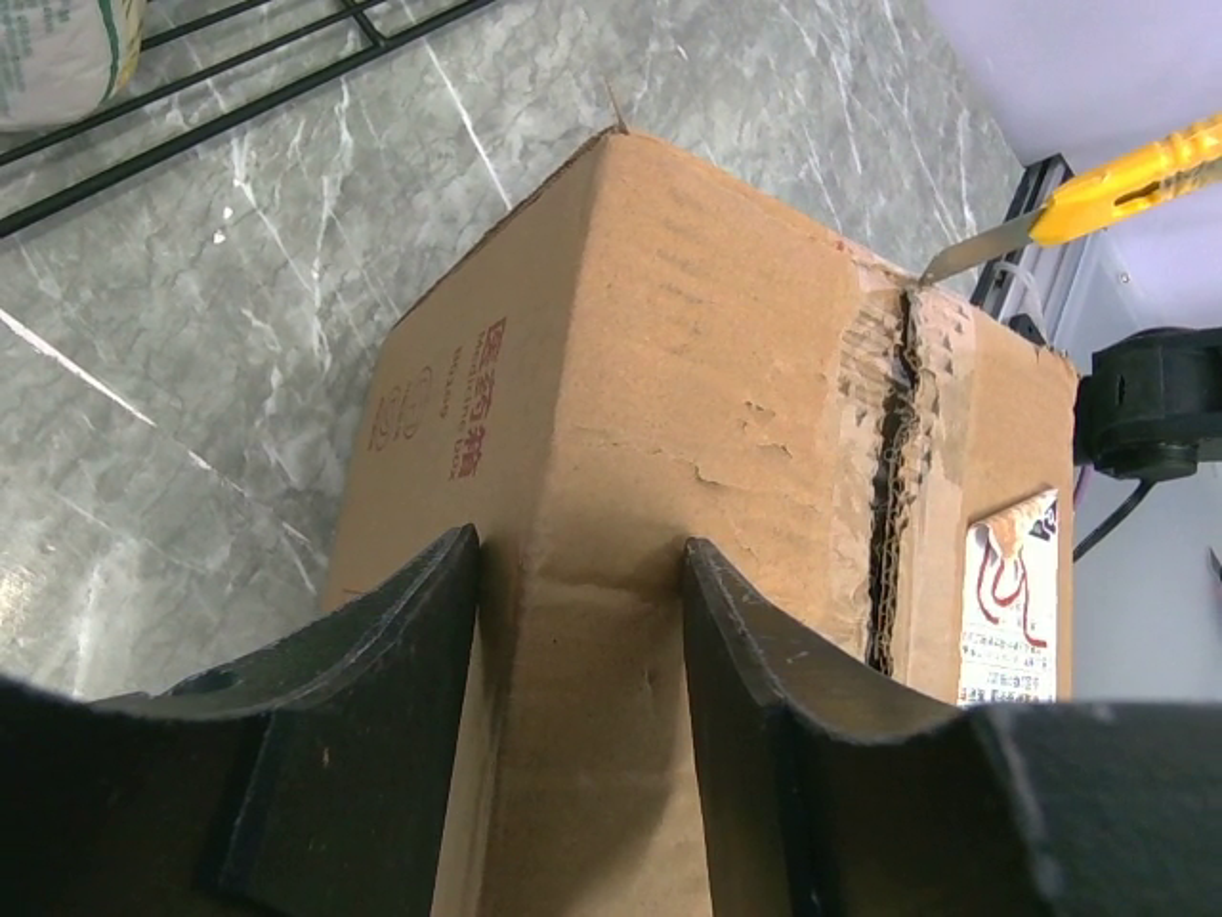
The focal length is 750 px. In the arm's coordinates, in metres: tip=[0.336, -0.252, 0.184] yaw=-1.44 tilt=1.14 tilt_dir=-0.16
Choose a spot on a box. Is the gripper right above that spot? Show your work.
Box: at (659, 362)
Going straight down, the gripper lands at: (578, 552)
Gap right in the image: about 0.010 m
Gap up in the image: about 0.038 m
Image right, in the arm's axes = (cos(yaw), sin(yaw)) = (cos(-1.44), sin(-1.44)) = (0.130, -0.991)
Image up, in the arm's axes = (-sin(yaw), cos(yaw)) = (0.991, 0.130)
Move = gap right * image right + gap up * image up = 0.010 * (0.130, -0.991) + 0.038 * (0.991, 0.130) = (0.039, -0.005) m
New position = tip + move = (0.336, -0.252) + (0.039, -0.005) = (0.375, -0.257) m
Length of the move = sqrt(0.039^2 + (-0.005)^2) = 0.039 m
Lined up (within 0.02 m)? 0.039 >= 0.02, so no
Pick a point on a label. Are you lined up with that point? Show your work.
Label: at (1007, 648)
Going straight down, the gripper lands at: (578, 552)
Gap right in the image: about 0.126 m
Gap up in the image: about -0.022 m
Image right, in the arm's axes = (cos(yaw), sin(yaw)) = (cos(-1.44), sin(-1.44)) = (0.130, -0.991)
Image up, in the arm's axes = (-sin(yaw), cos(yaw)) = (0.991, 0.130)
Move = gap right * image right + gap up * image up = 0.126 * (0.130, -0.991) + (-0.022) * (0.991, 0.130) = (-0.005, -0.128) m
New position = tip + move = (0.336, -0.252) + (-0.005, -0.128) = (0.331, -0.380) m
Length of the move = sqrt((-0.005)^2 + (-0.128)^2) = 0.128 m
Lined up (within 0.02 m)? 0.128 >= 0.02, so no
